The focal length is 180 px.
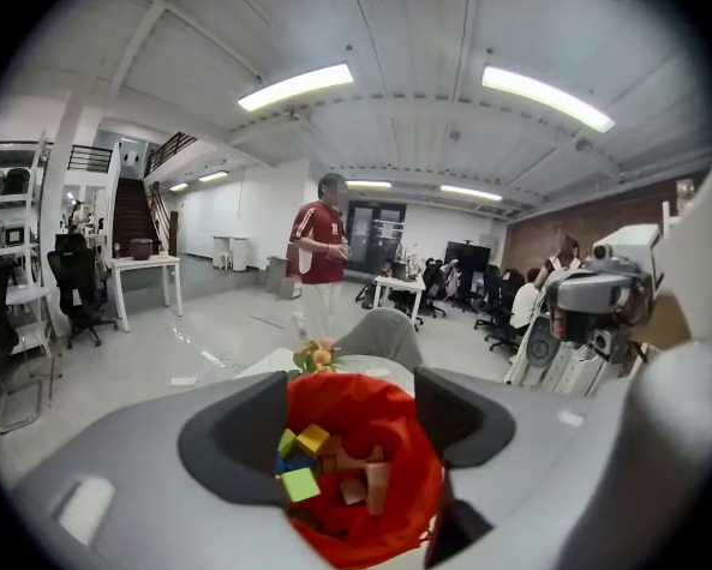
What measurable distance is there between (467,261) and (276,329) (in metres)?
4.872

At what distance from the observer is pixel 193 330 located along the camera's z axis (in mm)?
1647

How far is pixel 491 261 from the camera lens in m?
4.432

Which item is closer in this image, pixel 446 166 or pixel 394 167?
pixel 446 166

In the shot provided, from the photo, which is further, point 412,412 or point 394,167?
point 394,167

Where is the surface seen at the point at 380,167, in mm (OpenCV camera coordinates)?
(520, -2520, 3456)

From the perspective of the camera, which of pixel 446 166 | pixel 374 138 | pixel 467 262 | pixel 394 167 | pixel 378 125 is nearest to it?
pixel 378 125

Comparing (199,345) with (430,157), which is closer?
(199,345)

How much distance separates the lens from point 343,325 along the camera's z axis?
8.460 ft

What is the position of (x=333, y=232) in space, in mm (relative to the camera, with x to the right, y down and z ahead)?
(-191, -445, 1479)

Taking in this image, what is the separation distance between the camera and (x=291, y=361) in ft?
1.632

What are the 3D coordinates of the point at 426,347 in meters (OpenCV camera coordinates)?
(0.934, 0.825, 2.238)

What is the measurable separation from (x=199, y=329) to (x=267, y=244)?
244.9 centimetres

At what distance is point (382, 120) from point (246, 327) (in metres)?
3.255

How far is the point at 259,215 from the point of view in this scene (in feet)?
11.904

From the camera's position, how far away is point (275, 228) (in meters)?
3.577

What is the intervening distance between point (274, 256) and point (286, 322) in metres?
1.690

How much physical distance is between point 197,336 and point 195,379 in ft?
2.336

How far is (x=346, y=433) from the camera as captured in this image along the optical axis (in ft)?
0.602

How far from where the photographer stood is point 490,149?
1926mm

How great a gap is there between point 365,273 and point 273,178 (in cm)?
363.8

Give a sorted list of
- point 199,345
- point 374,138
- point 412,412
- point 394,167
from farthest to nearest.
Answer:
point 394,167 > point 374,138 > point 199,345 > point 412,412

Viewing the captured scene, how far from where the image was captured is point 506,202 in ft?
11.102
